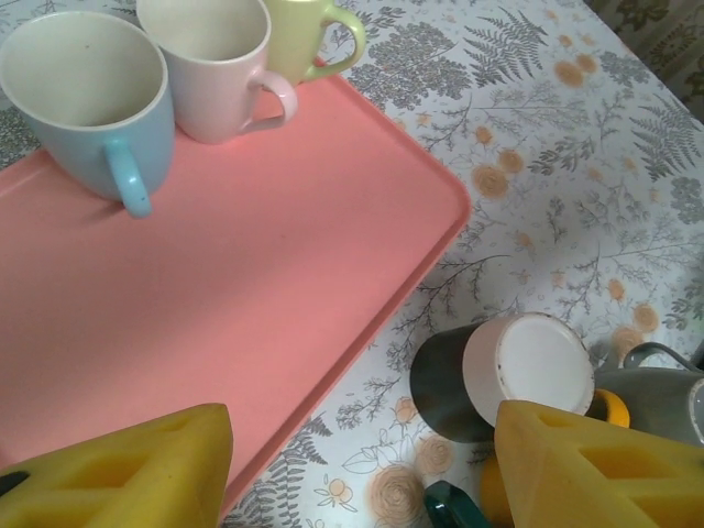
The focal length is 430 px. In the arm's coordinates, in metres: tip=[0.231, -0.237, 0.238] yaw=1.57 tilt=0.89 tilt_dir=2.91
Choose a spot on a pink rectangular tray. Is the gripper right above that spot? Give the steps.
Pink rectangular tray: pixel (220, 276)
Where the gripper would land: (276, 441)
Gap right in the picture ~ -0.047 m
Gap up in the picture ~ 0.113 m
Picture right, in the arm's axes = (cos(yaw), sin(yaw)) = (cos(1.57), sin(1.57)) = (0.001, 1.000)
Picture up, in the arm's axes = (-sin(yaw), cos(yaw)) = (-1.000, 0.001)
Move = gap right * picture right + gap up * picture up = -0.047 * (0.001, 1.000) + 0.113 * (-1.000, 0.001) = (-0.113, -0.047) m
Target = tip + move = (0.231, -0.237) + (-0.113, -0.047) = (0.118, -0.284) m
Distance to move = sqrt((-0.113)**2 + (-0.047)**2) = 0.122 m
Lined up (within 0.02 m)? 0.122 >= 0.02, so no
